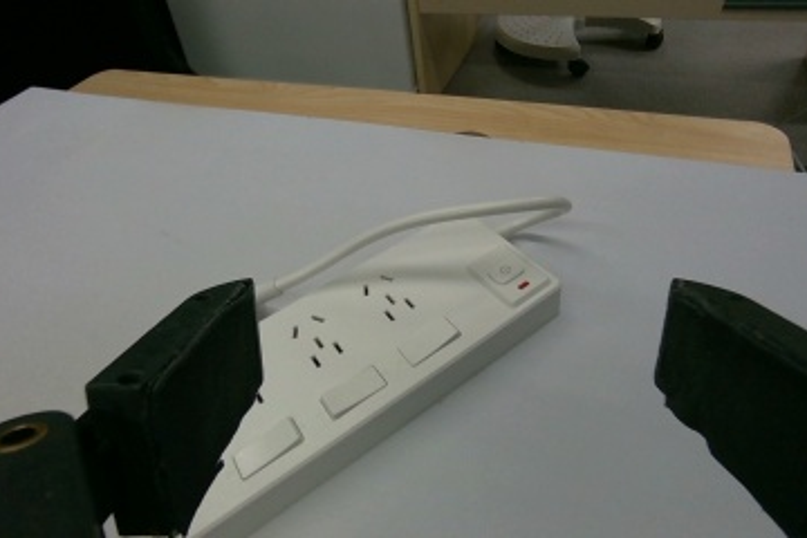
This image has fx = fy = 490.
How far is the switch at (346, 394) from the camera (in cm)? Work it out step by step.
Real span ~ 2.8 cm
Opposite edges: (326, 409), (378, 374)
Span in the image = sqrt((378 - 326)**2 + (409 - 374)**2) = 63 px
Distance from the camera = focal length * real span / span in the image = 490 * 2.8 / 63 = 21.8 cm
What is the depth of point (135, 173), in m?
0.426
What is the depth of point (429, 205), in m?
0.349
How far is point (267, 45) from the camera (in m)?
1.469
